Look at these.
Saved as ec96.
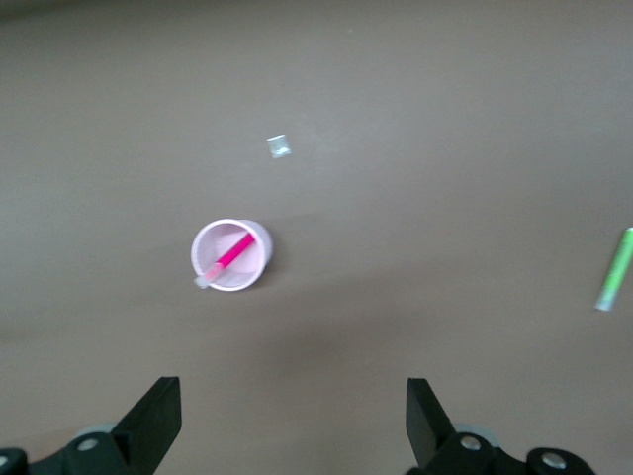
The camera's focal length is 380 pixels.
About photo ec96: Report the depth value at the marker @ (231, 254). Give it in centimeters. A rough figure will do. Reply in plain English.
I'd estimate 51 cm.
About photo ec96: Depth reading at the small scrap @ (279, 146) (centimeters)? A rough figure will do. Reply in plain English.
55 cm or so.
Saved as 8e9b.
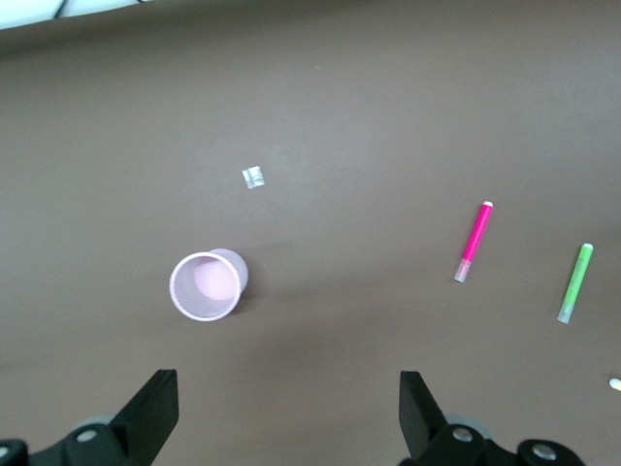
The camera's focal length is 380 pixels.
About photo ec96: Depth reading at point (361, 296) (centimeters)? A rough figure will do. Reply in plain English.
57 cm, roughly.
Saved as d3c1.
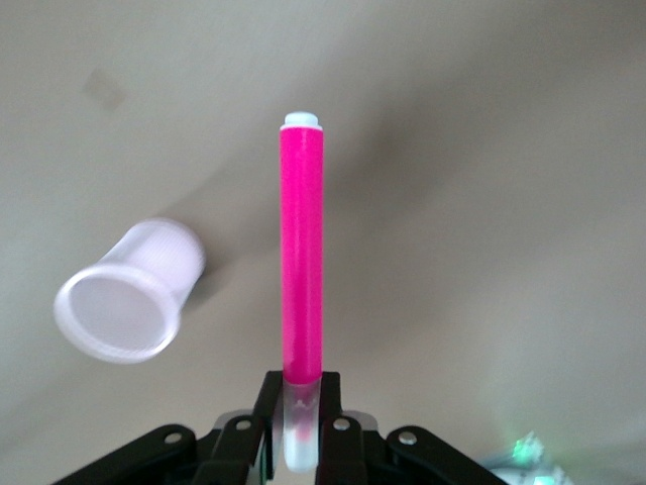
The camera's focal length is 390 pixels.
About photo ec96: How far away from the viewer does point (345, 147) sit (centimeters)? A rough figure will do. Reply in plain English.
Roughly 55 cm.
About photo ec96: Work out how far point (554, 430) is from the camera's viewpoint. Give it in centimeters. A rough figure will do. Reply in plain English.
I'd say 60 cm.
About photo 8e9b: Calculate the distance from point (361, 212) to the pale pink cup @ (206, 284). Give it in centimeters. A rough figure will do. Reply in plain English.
About 26 cm, straight-line.
